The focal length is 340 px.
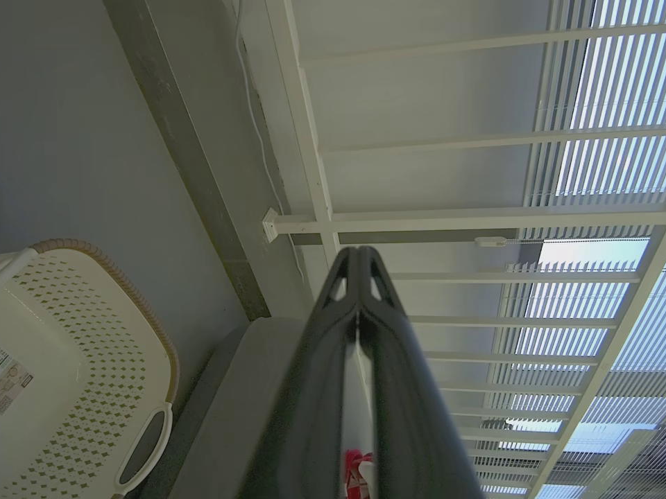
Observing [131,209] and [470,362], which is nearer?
[131,209]

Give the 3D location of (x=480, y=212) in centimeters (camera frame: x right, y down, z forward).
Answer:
(35.6, -9.0, 80.3)

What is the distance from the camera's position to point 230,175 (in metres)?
0.749

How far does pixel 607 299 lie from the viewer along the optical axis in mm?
974

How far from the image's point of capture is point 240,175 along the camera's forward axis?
0.790 metres

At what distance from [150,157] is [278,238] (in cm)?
43.7

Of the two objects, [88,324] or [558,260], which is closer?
[88,324]

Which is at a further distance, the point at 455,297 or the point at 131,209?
the point at 455,297

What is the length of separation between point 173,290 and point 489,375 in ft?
3.876

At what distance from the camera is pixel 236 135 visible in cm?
77.3

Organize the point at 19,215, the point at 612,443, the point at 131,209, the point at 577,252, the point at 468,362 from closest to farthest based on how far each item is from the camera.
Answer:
the point at 19,215
the point at 131,209
the point at 577,252
the point at 468,362
the point at 612,443

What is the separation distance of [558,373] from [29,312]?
1.499 meters

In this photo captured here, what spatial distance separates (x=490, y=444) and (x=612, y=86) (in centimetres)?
162.8

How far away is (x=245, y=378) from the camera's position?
0.644m

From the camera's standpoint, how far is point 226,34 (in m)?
0.733

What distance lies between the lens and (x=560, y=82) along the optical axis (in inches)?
27.45

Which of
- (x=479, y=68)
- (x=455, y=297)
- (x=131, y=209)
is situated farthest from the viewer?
(x=455, y=297)

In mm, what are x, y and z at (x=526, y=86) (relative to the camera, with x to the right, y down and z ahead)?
(476, -401, 794)

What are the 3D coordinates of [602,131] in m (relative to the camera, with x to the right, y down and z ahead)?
(0.528, -0.232, 0.625)

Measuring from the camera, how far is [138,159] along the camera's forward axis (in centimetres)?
59.0

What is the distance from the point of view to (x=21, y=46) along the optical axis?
0.404 metres

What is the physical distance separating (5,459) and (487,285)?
112.1cm

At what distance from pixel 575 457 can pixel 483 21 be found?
6.847ft
